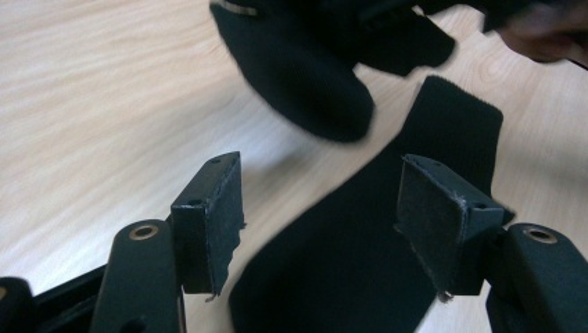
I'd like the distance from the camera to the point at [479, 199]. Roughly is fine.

7 cm.

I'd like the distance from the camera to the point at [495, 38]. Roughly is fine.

38 cm.

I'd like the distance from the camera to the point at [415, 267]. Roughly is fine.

17 cm.

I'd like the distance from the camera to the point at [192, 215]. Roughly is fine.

6 cm.

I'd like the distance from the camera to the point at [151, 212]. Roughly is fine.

16 cm.

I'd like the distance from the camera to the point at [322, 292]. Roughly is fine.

15 cm.

